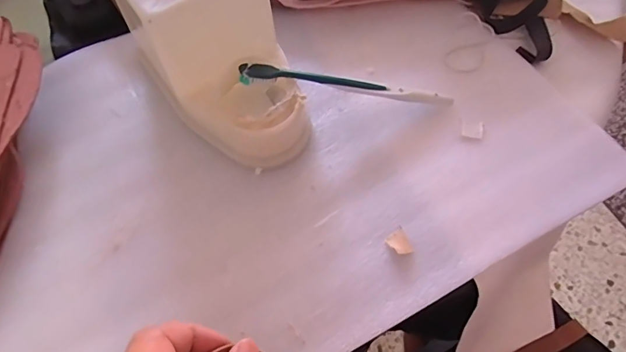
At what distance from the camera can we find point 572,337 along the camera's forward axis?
47.8cm

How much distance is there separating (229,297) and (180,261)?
0.049m

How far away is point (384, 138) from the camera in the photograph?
361 millimetres

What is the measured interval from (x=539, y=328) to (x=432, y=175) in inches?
10.46

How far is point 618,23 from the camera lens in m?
0.418

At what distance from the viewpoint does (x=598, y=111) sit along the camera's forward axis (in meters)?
0.376

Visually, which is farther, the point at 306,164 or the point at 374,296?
the point at 306,164

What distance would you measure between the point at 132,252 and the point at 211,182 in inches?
3.14

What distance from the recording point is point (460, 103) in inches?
14.77

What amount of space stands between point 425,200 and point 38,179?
1.064 feet

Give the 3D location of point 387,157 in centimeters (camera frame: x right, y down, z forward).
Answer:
(6.3, -1.6, 35.3)

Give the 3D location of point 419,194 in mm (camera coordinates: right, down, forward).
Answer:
(86, 15, 336)

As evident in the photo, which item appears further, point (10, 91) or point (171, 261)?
point (10, 91)

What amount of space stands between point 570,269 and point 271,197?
95.8 cm

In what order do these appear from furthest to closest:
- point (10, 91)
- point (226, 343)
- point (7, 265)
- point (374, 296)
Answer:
point (10, 91) > point (7, 265) > point (374, 296) > point (226, 343)

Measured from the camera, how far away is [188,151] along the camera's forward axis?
0.357m

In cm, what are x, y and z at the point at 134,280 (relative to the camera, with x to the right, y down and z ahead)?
(-13.1, 7.7, 30.9)

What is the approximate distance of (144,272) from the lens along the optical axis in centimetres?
31.2

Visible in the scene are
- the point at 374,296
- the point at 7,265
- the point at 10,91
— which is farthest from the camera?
the point at 10,91

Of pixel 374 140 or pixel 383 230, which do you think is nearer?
pixel 383 230

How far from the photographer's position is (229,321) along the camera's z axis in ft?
0.949

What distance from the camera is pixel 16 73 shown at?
37.5cm

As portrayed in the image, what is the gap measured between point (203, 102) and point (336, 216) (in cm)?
14.0
